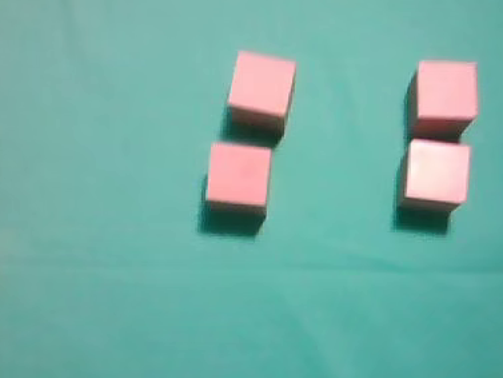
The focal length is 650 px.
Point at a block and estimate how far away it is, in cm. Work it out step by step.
Position in the image: (443, 98)
Endpoints: (410, 99), (476, 99)
Size in the image = 476 - 410 = 66 px
Real size ≈ 3.5 cm
Distance = focal length · real size / size in the image = 650 · 3.5 / 66 = 34.5 cm
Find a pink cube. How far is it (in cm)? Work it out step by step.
Position in the image: (262, 84)
Endpoints: (254, 125), (268, 57)
Size in the image = √((268 - 254)² + (125 - 57)²) = 69 px
Real size ≈ 3.6 cm
Distance = focal length · real size / size in the image = 650 · 3.6 / 69 = 33.9 cm
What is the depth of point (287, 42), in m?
0.377
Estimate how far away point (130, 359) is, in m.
0.341
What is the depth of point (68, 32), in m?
0.371
